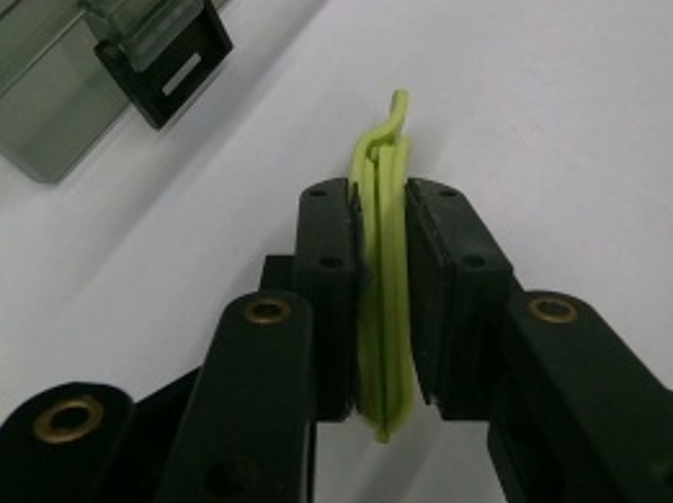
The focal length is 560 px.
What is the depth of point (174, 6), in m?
0.11
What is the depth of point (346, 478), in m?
0.10
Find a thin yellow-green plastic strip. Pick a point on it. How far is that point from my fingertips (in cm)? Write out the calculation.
Where the fingertips would meet: pixel (390, 237), depth ~ 11.2 cm
Thin yellow-green plastic strip: pixel (380, 156), depth ~ 9.7 cm
Forward = object depth - fingertip depth = 9.7 - 11.2 = -1.5 cm
Right of the fingertips ~ -0.3 cm
Down from the fingertips ~ -1.4 cm
Total distance = sqrt(forward**2 + right**2 + down**2) = sqrt((-1.5)**2 + (-0.3)**2 + (-1.4)**2) = 2.1 cm
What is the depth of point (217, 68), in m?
0.14
